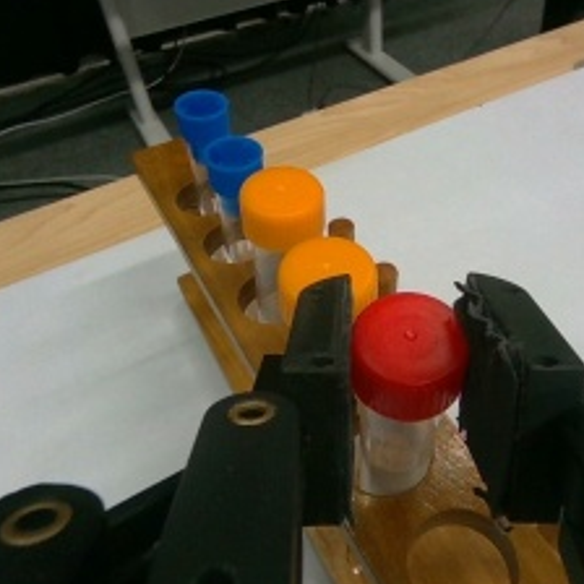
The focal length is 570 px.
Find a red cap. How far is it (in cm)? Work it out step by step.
Position in the image: (410, 350)
Edge pixels: (410, 293), (410, 421)
Size in pixels = 421 − 293 = 128 px
Real size ≈ 2.1 cm
Depth = focal length × real size / size in pixels = 570 × 2.1 / 128 = 9.4 cm
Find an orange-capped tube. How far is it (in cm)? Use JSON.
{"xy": [324, 259], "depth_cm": 10.4}
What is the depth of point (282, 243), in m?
0.14
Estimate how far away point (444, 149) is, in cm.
37.4
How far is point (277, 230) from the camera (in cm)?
13.5
